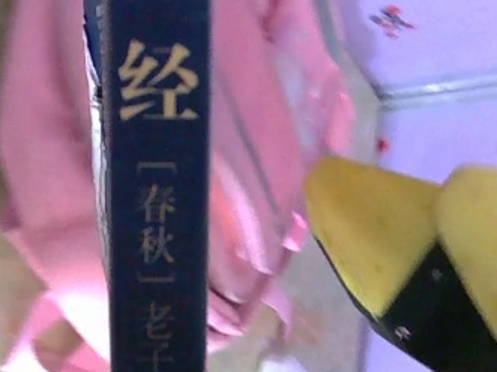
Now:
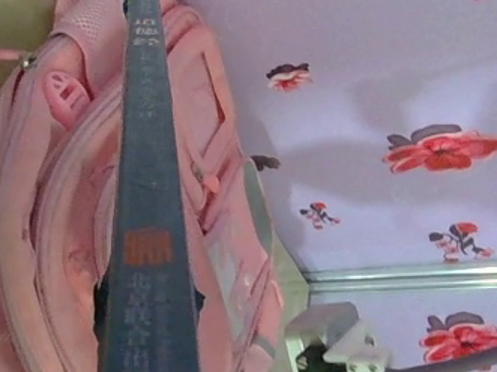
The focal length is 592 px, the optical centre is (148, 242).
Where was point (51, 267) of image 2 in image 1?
hidden
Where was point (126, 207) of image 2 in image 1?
moved
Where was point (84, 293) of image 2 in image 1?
hidden
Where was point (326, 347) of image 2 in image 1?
moved
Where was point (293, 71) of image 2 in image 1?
out of view
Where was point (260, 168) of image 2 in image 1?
out of view
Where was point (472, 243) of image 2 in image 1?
out of view
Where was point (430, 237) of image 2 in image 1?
out of view
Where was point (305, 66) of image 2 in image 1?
out of view
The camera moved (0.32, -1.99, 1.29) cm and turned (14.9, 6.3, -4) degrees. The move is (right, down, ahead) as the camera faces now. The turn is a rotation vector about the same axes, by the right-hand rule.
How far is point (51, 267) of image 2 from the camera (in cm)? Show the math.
In image 1: hidden, so can't triangulate
Depth ≈ 28.8 cm
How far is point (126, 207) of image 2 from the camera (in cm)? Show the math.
In image 1: it moved, so can't triangulate
Depth ≈ 9.2 cm
